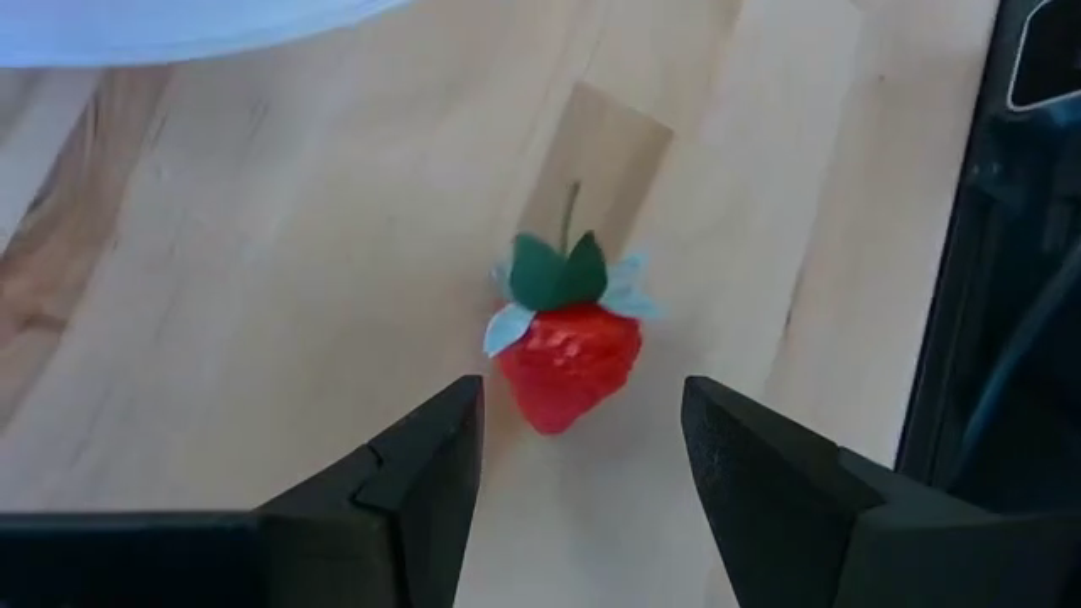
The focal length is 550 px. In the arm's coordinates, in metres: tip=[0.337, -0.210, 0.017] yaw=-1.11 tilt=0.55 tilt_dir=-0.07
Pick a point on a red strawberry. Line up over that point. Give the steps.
Red strawberry: pixel (571, 358)
Where the gripper would land: (577, 402)
Offset right in the picture: about -0.002 m
Offset up in the picture: about 0.009 m
Picture right, in the arm's axes = (cos(yaw), sin(yaw)) = (cos(-1.11), sin(-1.11)) = (0.445, -0.896)
Picture up, in the arm's axes = (-sin(yaw), cos(yaw)) = (0.896, 0.445)
Move = offset right * picture right + offset up * picture up = -0.002 * (0.445, -0.896) + 0.009 * (0.896, 0.445) = (0.007, 0.006) m
Target = tip + move = (0.337, -0.210) + (0.007, 0.006) = (0.344, -0.204) m
Length of the move = sqrt(0.007^2 + 0.006^2) = 0.009 m
Lined up already (within 0.02 m)? 0.009 < 0.02, so yes
